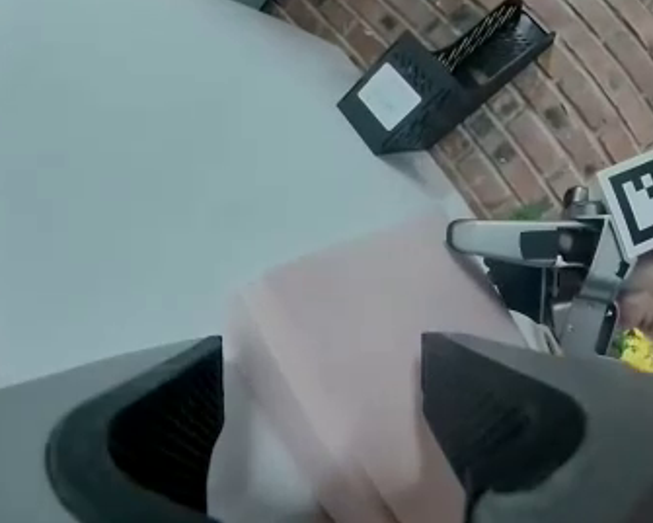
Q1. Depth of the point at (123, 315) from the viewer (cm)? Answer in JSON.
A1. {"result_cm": 10.7}

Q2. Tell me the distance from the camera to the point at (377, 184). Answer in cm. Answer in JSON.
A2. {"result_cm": 30.7}

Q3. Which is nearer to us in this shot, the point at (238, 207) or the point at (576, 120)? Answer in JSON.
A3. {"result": "point at (238, 207)"}

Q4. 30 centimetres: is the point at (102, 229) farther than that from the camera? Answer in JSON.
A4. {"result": false}

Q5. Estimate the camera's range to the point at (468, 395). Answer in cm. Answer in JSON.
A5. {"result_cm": 7.4}

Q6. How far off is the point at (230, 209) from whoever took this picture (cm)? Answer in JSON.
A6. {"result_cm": 16.7}

